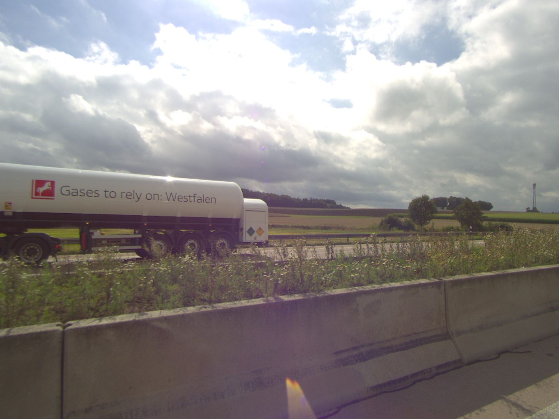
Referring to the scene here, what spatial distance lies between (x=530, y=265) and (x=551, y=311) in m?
0.69

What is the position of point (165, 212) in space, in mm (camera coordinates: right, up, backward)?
(-4585, -108, -14052)

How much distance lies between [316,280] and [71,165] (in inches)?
488

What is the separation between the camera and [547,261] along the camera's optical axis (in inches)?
216

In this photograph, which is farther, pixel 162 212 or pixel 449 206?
pixel 449 206

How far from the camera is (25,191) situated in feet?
40.9

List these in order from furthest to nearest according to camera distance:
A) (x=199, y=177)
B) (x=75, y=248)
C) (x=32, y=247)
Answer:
(x=199, y=177) → (x=32, y=247) → (x=75, y=248)

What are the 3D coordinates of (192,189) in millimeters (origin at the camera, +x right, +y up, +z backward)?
(-3604, 809, -14418)

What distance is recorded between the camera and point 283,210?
16574 millimetres

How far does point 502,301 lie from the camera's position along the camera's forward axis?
448 centimetres

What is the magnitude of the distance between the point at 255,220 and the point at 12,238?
29.6 feet

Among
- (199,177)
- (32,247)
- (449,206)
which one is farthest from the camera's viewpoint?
(449,206)

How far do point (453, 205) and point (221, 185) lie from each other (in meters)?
70.2

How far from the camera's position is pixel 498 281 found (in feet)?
14.4

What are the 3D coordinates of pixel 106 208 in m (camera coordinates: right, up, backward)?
(-6.32, 0.02, -12.78)

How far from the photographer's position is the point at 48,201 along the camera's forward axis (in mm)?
11743

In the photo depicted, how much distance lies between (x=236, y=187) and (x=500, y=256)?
11.9 m

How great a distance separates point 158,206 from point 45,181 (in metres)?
3.83

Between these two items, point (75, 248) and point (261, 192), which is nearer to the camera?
point (75, 248)

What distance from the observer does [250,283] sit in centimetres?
299

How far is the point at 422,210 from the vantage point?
7255cm

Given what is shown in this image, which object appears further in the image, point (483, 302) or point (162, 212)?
point (162, 212)

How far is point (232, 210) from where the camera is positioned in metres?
15.4
